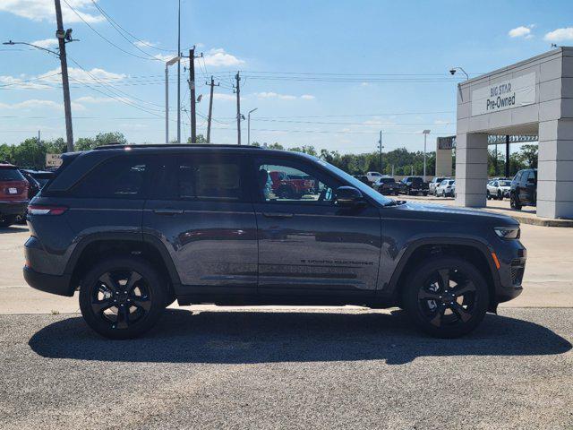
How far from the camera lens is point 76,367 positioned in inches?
196

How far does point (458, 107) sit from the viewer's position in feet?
96.3

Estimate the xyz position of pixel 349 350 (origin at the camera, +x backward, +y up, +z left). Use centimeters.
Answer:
(-547, -122, -57)

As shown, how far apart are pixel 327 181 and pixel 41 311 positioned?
381 centimetres

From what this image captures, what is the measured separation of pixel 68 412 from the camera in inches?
157

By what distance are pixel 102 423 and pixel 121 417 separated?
0.13m

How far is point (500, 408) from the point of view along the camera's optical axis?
4.06 meters

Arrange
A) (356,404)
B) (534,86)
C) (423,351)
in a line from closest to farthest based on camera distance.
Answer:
(356,404) < (423,351) < (534,86)

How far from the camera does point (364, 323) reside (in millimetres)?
6617

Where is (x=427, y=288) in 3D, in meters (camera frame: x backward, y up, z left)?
(-5.80, -0.71, -1.35)

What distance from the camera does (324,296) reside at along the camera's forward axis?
5746mm

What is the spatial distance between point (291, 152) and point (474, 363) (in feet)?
8.44

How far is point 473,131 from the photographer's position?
28078mm

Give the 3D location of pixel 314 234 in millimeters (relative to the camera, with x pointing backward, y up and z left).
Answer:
(-5680, -180, -264)

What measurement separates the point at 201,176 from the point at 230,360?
1810mm

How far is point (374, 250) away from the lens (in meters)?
5.71

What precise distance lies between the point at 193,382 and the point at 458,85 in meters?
27.5

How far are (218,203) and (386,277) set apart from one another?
174cm

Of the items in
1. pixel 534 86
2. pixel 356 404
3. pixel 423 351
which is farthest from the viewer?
pixel 534 86

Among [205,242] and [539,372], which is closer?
[539,372]

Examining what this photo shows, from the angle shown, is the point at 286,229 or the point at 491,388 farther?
the point at 286,229

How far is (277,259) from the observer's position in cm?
572

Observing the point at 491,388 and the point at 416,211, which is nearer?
the point at 491,388
